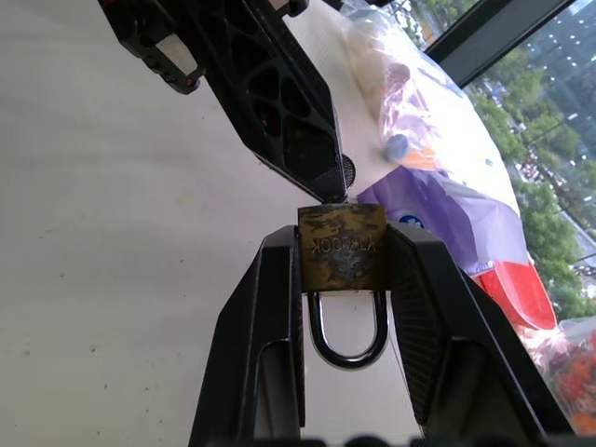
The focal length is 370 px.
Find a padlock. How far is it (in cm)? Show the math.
Position in the image: (345, 250)
Endpoints: (341, 204), (350, 368)
Size in pixels = √((350 − 341)² + (368 − 204)²) = 164 px
Real size ≈ 4.5 cm
Distance = focal length × real size / size in pixels = 370 × 4.5 / 164 = 10.2 cm
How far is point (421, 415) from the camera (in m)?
0.070
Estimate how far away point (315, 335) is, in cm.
10.0
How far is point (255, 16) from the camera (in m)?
0.095
